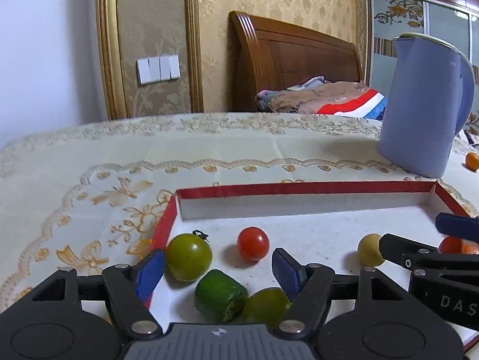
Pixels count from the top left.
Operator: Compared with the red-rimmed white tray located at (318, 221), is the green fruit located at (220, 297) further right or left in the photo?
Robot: Left
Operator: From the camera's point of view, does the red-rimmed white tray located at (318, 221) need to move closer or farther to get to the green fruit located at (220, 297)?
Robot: Closer
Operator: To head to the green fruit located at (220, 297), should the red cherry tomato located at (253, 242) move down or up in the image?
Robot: Down
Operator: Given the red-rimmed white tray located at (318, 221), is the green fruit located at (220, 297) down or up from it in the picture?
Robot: Down
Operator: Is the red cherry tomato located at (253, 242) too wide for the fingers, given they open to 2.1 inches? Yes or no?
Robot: No
